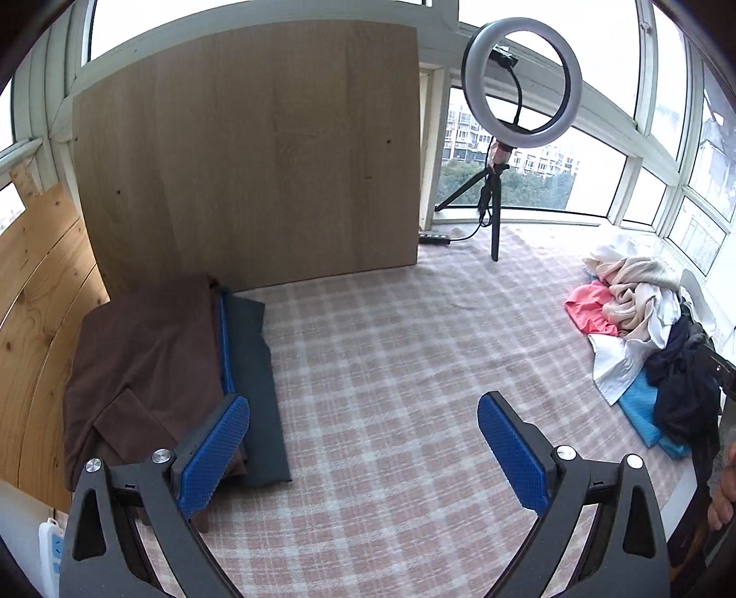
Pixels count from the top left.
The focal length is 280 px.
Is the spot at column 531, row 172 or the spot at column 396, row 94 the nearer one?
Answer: The spot at column 396, row 94.
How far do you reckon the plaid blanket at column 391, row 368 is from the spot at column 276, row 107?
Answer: Around 35.8 cm.
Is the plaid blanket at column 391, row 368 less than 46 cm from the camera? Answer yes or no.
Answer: Yes.
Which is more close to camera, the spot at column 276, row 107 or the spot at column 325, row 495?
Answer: The spot at column 325, row 495.
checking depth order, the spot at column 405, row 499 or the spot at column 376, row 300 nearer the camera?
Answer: The spot at column 405, row 499.
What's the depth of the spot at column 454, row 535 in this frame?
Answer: Around 19.3 cm.
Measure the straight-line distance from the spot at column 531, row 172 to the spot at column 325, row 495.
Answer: Around 80.6 cm.
